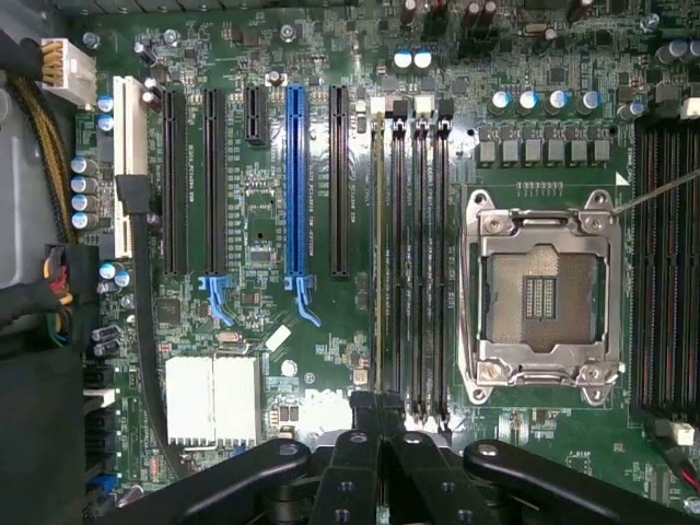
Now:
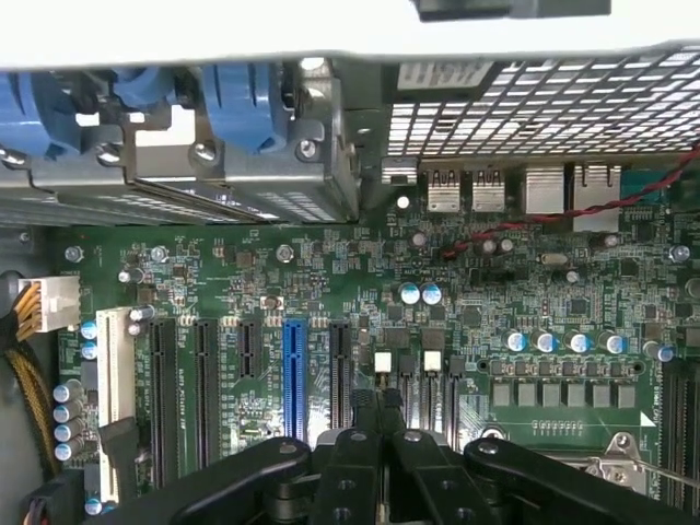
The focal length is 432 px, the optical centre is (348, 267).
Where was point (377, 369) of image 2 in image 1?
[373, 111]
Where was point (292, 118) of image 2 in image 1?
out of view
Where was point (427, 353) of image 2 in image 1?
[418, 98]
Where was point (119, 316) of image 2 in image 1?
[135, 83]
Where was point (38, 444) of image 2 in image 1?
[56, 213]
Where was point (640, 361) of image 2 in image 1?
[614, 124]
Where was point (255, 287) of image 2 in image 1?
[260, 65]
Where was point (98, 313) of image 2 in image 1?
[115, 79]
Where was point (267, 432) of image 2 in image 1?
[270, 201]
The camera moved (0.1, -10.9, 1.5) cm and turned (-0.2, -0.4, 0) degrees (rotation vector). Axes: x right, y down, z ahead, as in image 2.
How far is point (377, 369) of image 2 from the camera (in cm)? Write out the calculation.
Same point in image 1: (373, 111)
Lens distortion: small
With the camera's turn undone = (373, 111) rotated by (0.2, 0.4, 0) degrees = (376, 109)
Parallax in y = 109 - 369 = -260 px
Pixels from centre = 109 - 267 = -158 px
Depth = (focal length · move down - pixels from centre · move ahead) / parallax = (432 · (-10.9) - (-158) · 1.5) / (-260) = (-4708.8 - (-237)) / (-260) = -4471.8 / (-260) = 17.2 cm
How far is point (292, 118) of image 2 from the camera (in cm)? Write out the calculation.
Same point in image 1: out of view, so can't triangulate
Depth by eye ≈ 8.2 cm
